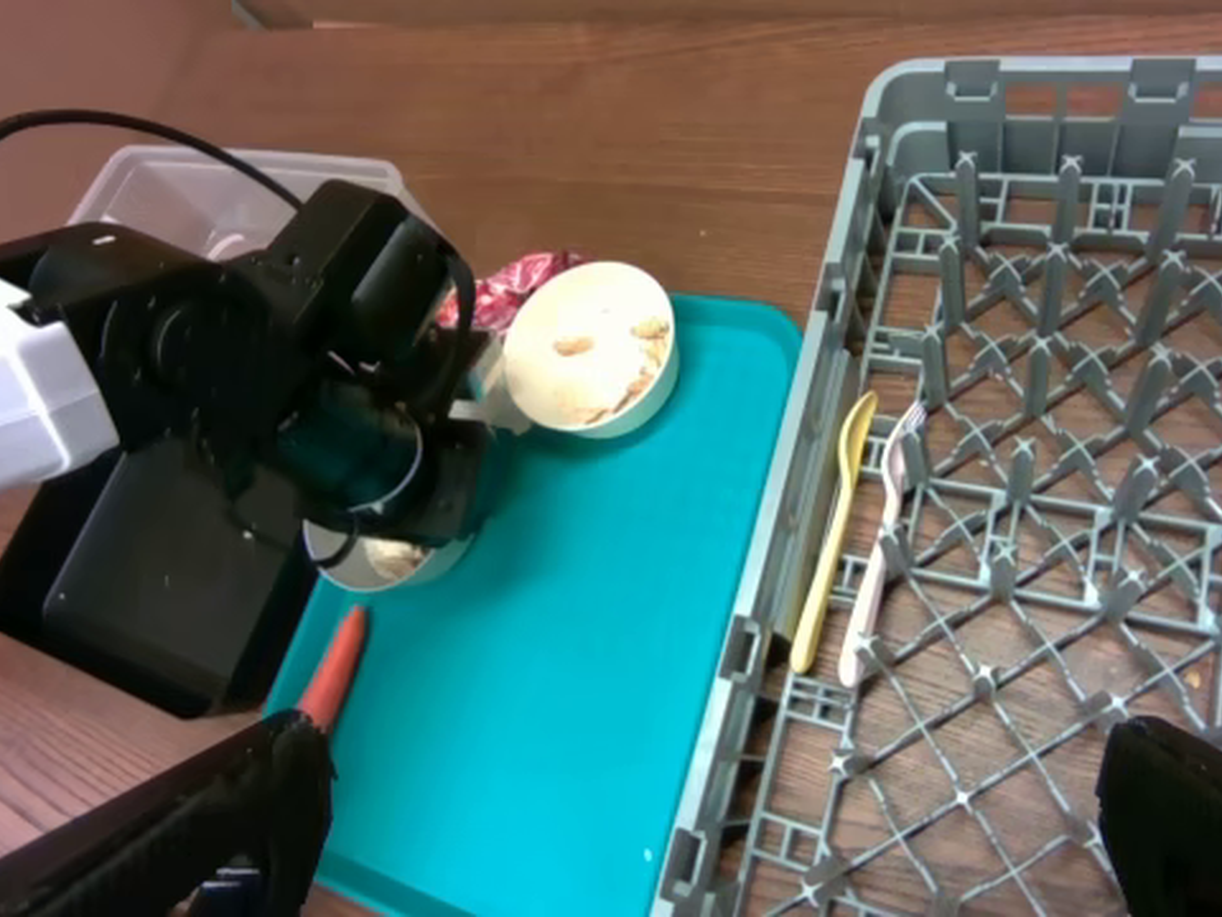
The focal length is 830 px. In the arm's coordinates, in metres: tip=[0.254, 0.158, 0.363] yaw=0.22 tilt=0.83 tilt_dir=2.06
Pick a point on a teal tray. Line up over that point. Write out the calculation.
Teal tray: pixel (535, 671)
Where the gripper would land: (914, 767)
Error right in the image ≈ -0.223 m
Error up in the image ≈ 0.055 m
Image right, in the arm's axes = (cos(yaw), sin(yaw)) = (cos(0.22), sin(0.22)) = (0.976, 0.218)
Image up, in the arm's axes = (-sin(yaw), cos(yaw)) = (-0.218, 0.976)
Move = error right × image right + error up × image up = -0.223 × (0.976, 0.218) + 0.055 × (-0.218, 0.976) = (-0.230, 0.005) m
Target = tip + move = (0.254, 0.158) + (-0.230, 0.005) = (0.024, 0.163) m
Length of the move = √((-0.230)² + 0.005²) = 0.230 m
Lined up already (within 0.02 m)? 0.230 ≥ 0.02, so no
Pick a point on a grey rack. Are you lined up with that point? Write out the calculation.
Grey rack: pixel (1067, 220)
Where the gripper would land: (914, 767)
Error right in the image ≈ 0.110 m
Error up in the image ≈ 0.287 m
Image right, in the arm's axes = (cos(yaw), sin(yaw)) = (cos(0.22), sin(0.22)) = (0.976, 0.218)
Image up, in the arm's axes = (-sin(yaw), cos(yaw)) = (-0.218, 0.976)
Move = error right × image right + error up × image up = 0.110 × (0.976, 0.218) + 0.287 × (-0.218, 0.976) = (0.045, 0.304) m
Target = tip + move = (0.254, 0.158) + (0.045, 0.304) = (0.299, 0.462) m
Length of the move = √(0.045² + 0.304²) = 0.307 m
Lined up (within 0.02 m)? 0.307 ≥ 0.02, so no
